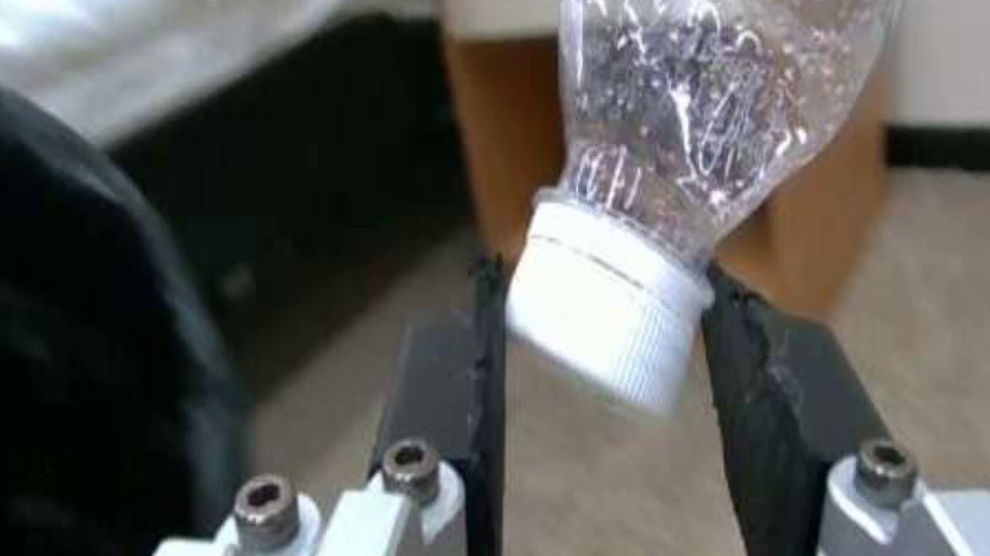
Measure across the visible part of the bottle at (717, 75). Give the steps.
True size ≈ 5.1 cm
Endpoints: (561, 29), (846, 113)
Size in the image = √((846 - 561)² + (113 - 29)²) = 297 px
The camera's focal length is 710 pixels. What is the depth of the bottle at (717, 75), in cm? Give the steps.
Distance = focal length · true size / size in the image = 710 · 5.1 / 297 = 12.2 cm
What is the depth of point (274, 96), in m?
0.758
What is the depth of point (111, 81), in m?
0.578
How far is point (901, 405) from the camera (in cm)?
66.6
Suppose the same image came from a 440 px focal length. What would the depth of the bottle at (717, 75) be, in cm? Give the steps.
Distance = focal length · true size / size in the image = 440 · 5.1 / 297 = 7.6 cm
